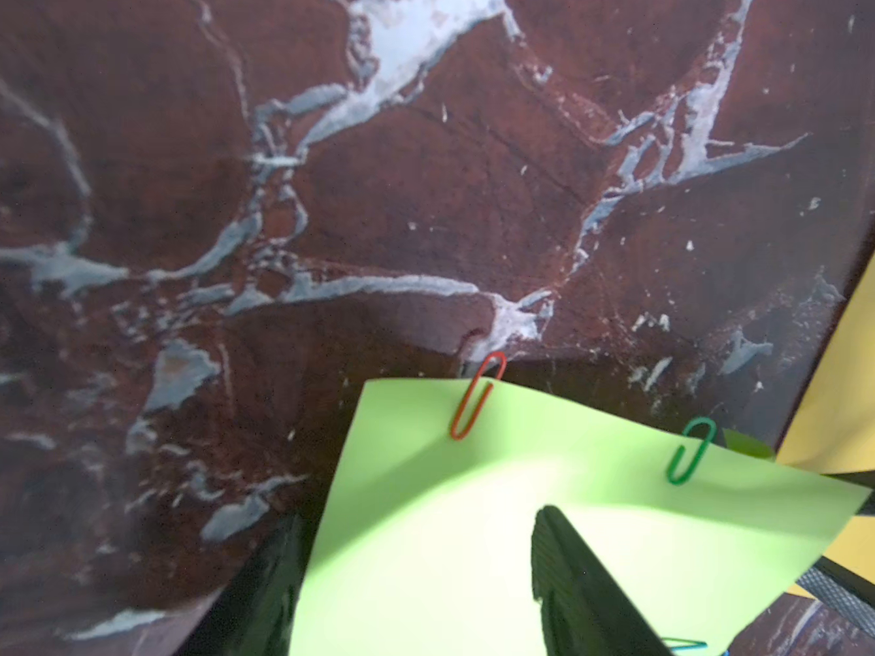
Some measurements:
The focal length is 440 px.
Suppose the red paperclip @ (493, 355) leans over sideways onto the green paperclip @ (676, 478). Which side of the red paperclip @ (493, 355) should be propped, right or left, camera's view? Right.
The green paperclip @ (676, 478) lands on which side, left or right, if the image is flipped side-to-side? Left.
